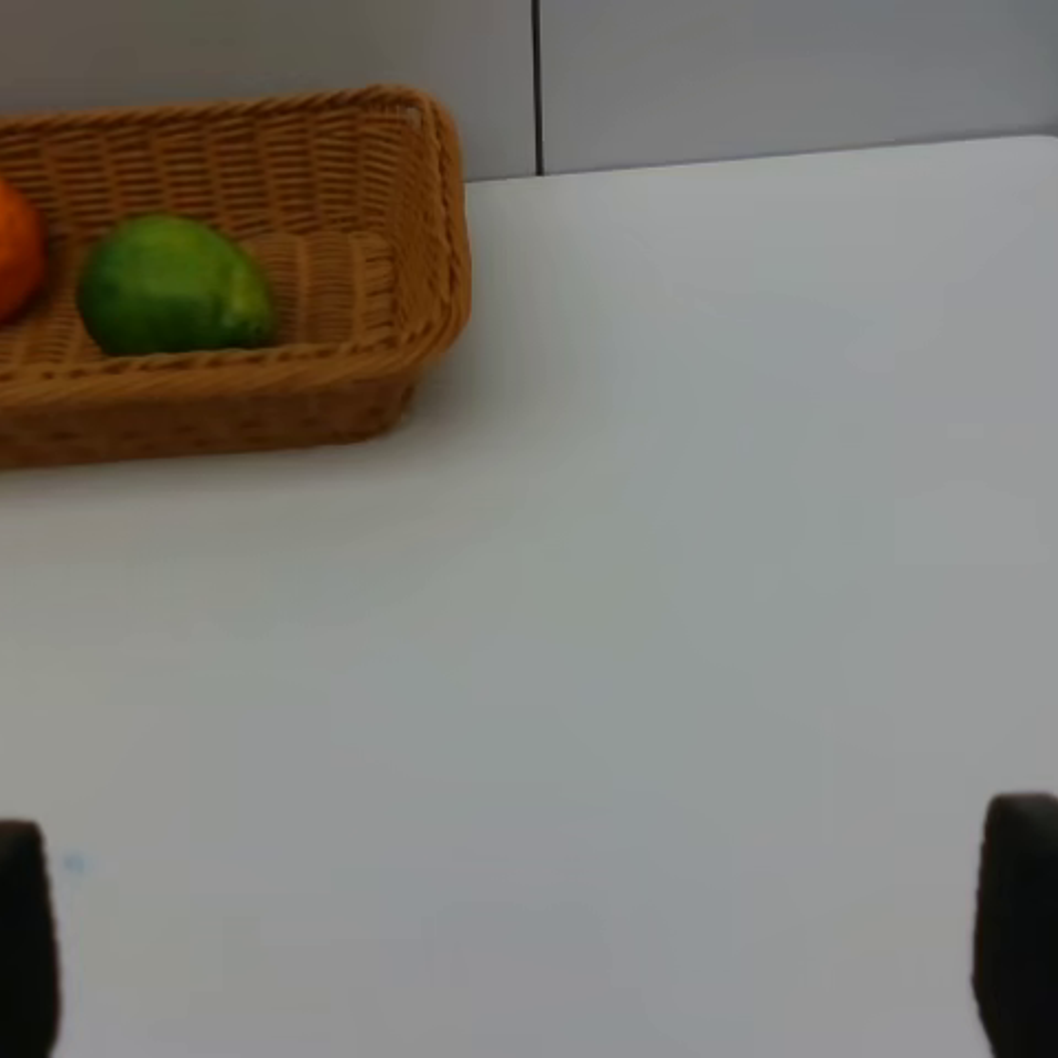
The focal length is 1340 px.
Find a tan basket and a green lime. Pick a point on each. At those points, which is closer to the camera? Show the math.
Tan basket: at (336, 186), depth ≈ 66.1 cm
Green lime: at (170, 285), depth ≈ 54.7 cm
Compare the depths: 54.7 < 66.1
Closer to the camera: green lime
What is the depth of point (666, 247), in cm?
65.6
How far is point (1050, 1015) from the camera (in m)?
0.106
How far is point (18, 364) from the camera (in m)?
0.609
